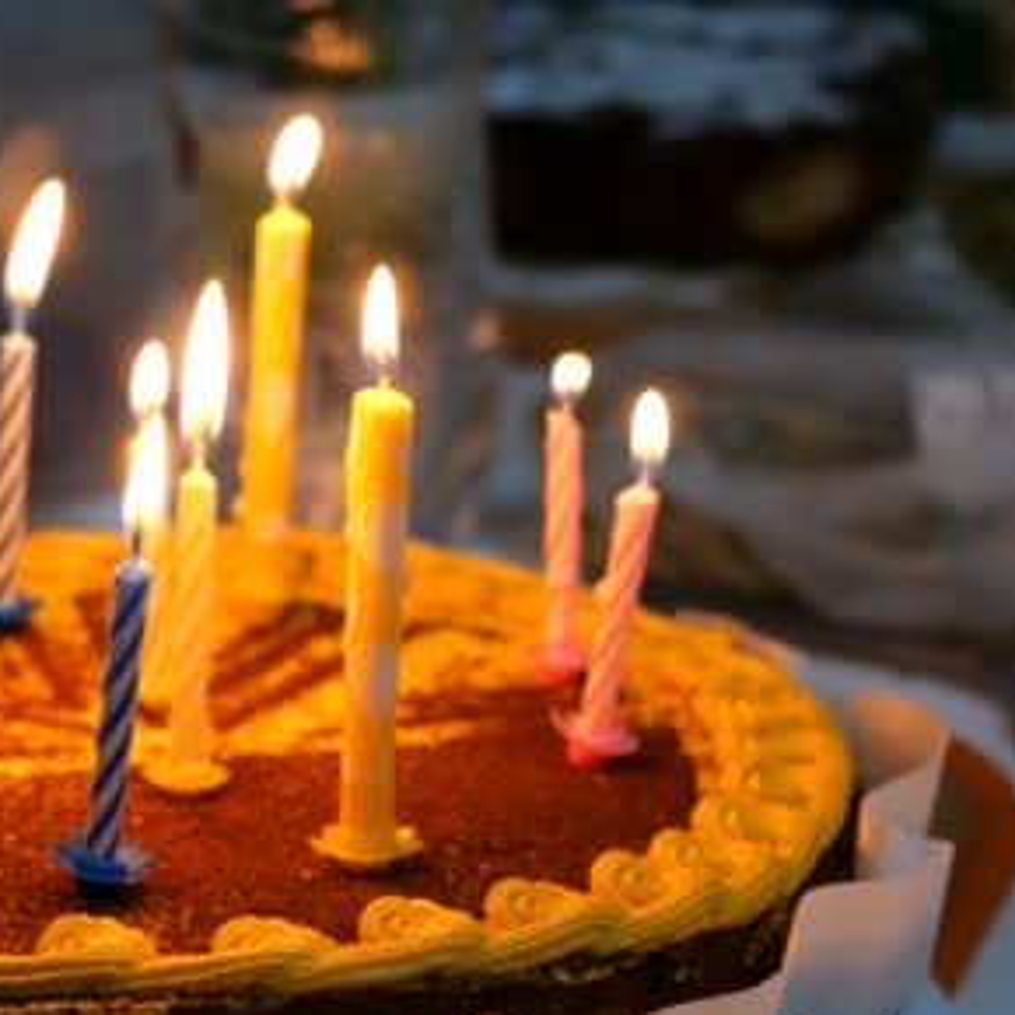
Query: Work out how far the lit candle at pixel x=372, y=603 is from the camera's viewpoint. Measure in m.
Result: Approx. 0.640 m.
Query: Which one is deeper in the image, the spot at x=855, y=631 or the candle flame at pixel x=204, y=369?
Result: The spot at x=855, y=631.
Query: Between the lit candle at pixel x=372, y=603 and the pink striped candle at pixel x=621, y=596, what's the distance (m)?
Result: Approx. 0.064 m.
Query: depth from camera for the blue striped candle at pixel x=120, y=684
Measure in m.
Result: Approx. 0.629 m.
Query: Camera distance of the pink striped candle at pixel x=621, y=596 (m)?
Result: Approx. 0.687 m.
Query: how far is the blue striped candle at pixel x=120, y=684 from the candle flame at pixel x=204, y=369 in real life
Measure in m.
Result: Approx. 0.064 m.
